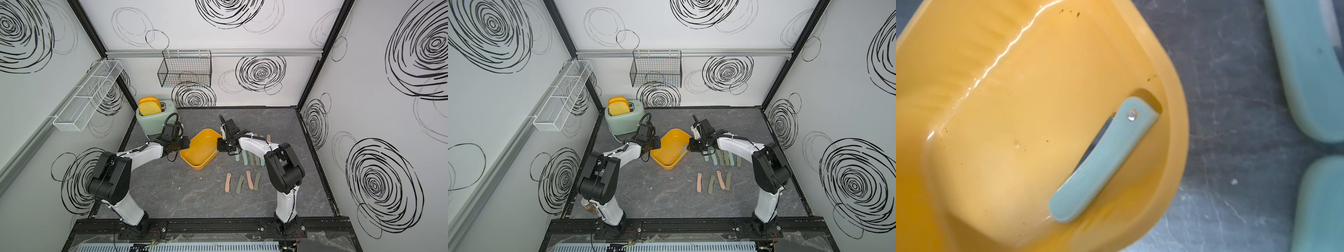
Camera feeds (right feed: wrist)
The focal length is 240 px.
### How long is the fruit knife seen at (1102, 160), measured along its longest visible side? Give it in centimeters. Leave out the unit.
9.8

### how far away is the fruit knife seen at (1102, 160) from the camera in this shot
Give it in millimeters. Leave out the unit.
156

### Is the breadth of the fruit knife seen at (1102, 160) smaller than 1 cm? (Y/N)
N.

